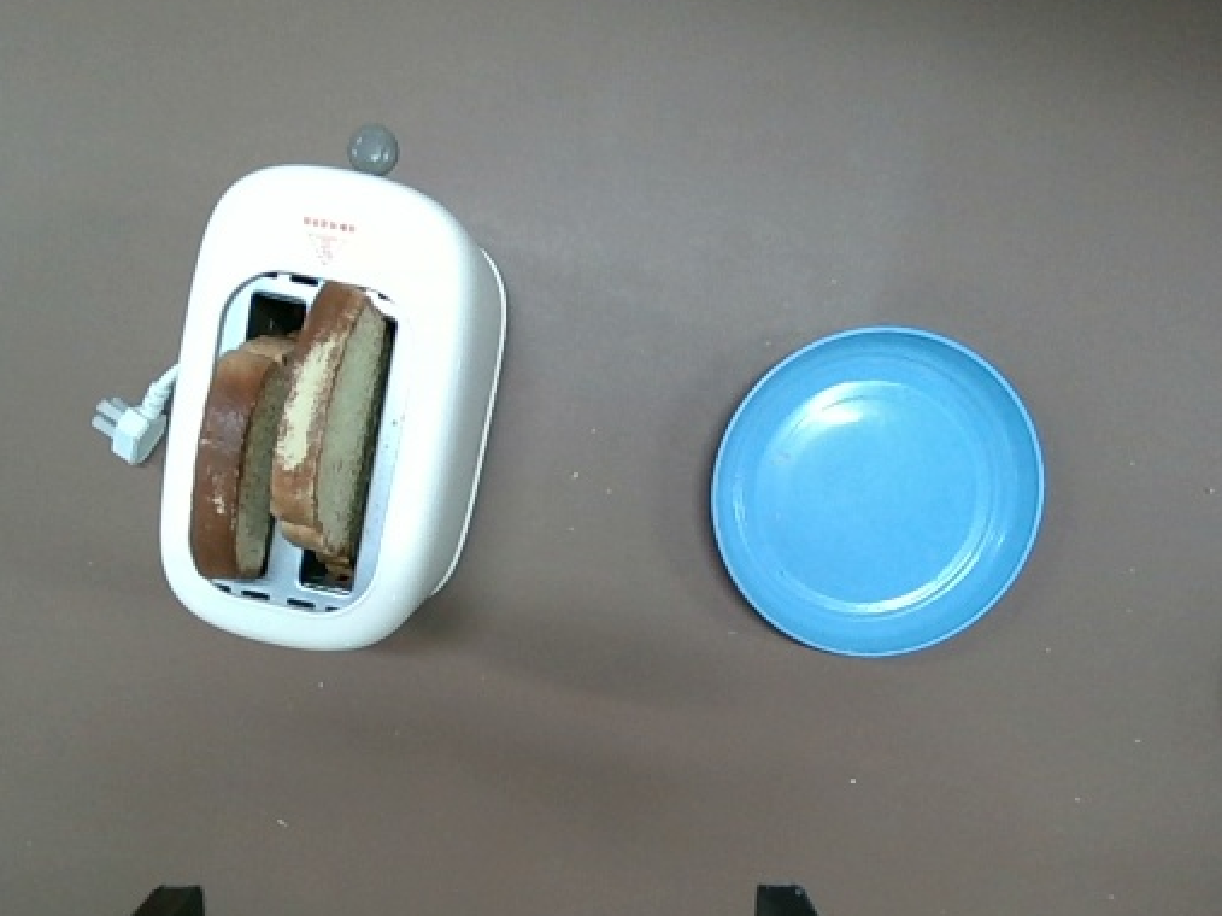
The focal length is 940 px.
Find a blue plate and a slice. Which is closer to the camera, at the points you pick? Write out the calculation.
Blue plate: pixel (880, 459), depth ≈ 56.9 cm
Slice: pixel (329, 427), depth ≈ 36.4 cm
Depths: 36.4 < 56.9
Closer to the camera: slice
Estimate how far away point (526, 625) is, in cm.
60.0
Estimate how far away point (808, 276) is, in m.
0.562
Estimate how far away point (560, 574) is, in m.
0.595
